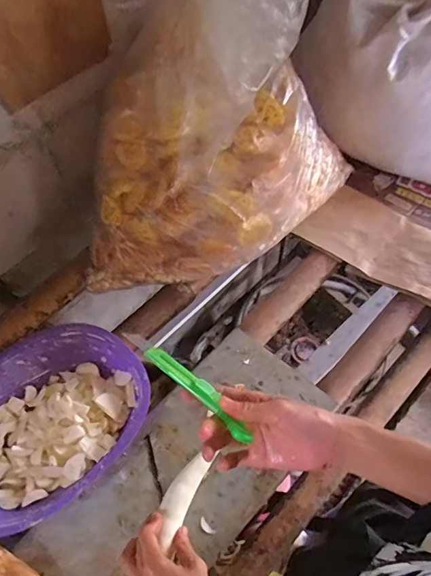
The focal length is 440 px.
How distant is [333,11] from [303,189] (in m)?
0.269

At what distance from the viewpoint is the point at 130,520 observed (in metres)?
0.538

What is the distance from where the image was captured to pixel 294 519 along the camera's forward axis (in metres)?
0.532

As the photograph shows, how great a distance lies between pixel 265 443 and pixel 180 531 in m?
0.180

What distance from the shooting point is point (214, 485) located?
0.554 m

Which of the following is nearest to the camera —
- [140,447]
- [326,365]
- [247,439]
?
[247,439]

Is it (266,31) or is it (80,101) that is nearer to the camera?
(266,31)

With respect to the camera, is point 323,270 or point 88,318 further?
point 88,318

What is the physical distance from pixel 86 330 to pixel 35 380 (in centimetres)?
11.7

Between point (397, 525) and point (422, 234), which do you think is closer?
point (397, 525)

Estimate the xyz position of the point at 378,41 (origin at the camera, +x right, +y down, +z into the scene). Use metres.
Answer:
(0.250, -0.363, 0.733)

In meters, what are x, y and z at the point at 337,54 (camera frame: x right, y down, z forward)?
(0.196, -0.361, 0.769)

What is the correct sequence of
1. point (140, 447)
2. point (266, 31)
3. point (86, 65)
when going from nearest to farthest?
1. point (266, 31)
2. point (140, 447)
3. point (86, 65)

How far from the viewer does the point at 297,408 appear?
0.416m

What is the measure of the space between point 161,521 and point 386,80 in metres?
0.743

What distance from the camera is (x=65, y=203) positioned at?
85.5 cm

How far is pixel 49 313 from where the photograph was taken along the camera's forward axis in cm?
76.5

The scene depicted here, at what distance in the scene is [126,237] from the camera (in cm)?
71.5

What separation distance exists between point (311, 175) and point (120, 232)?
32.0cm

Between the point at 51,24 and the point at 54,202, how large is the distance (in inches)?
10.57

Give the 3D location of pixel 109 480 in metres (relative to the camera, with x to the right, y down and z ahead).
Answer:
(-0.147, 0.268, 0.573)

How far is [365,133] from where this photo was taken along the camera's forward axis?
845 millimetres

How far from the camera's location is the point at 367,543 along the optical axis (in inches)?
17.11
